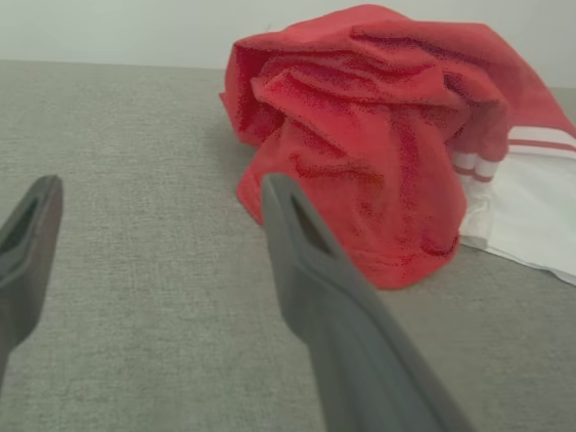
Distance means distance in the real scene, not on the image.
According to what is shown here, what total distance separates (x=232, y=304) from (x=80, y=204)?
0.097 m

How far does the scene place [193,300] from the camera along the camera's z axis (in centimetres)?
22.4

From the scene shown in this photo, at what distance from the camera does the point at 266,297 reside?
23.7 centimetres

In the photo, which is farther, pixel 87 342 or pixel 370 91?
pixel 370 91

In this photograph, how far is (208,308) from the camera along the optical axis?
0.223m

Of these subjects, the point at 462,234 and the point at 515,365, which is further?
the point at 462,234

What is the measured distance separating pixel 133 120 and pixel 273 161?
12.9 centimetres

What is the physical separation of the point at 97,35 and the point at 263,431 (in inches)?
20.74

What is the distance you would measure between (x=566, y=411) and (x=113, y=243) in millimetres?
208

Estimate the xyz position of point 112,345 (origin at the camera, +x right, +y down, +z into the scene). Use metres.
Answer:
(-0.070, 0.053, 0.195)

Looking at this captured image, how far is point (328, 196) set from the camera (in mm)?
253

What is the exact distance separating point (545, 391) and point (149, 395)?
17.0cm

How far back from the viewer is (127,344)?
0.651ft

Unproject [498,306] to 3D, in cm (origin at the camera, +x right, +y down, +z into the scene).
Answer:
(10.0, 4.3, 27.9)

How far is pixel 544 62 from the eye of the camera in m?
0.825

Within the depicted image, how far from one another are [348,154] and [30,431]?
17.3cm

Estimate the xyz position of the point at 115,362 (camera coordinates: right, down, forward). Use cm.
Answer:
(-6.7, 5.9, 19.1)

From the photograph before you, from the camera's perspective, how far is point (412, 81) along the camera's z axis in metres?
0.243

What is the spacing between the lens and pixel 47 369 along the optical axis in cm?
18.0

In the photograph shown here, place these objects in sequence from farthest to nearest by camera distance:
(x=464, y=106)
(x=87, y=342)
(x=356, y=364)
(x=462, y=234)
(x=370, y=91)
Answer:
(x=462, y=234), (x=464, y=106), (x=370, y=91), (x=87, y=342), (x=356, y=364)

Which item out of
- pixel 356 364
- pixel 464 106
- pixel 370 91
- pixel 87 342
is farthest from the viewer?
pixel 464 106

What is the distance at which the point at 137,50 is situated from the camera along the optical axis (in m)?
0.593
